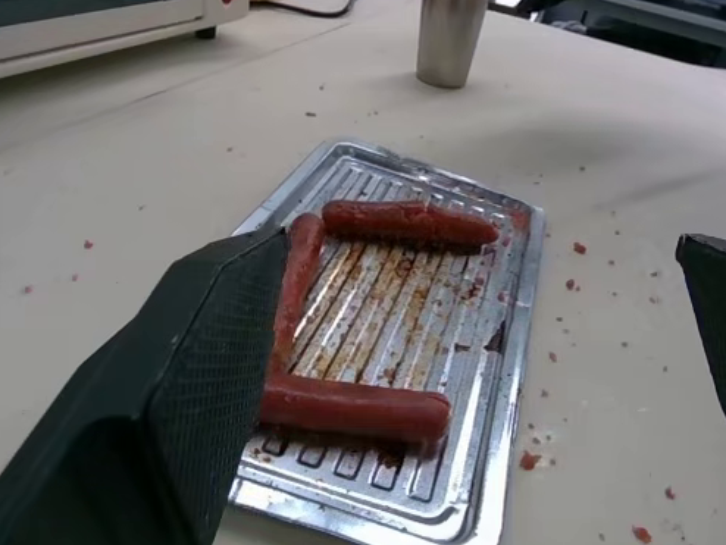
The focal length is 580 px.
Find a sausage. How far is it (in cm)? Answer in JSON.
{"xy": [407, 221], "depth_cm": 29.3}
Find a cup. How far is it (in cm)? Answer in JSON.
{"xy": [453, 13], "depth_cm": 48.0}
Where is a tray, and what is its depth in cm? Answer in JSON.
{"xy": [437, 322], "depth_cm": 25.4}
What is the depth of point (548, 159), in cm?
41.9
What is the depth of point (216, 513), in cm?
7.3
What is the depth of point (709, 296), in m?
0.092
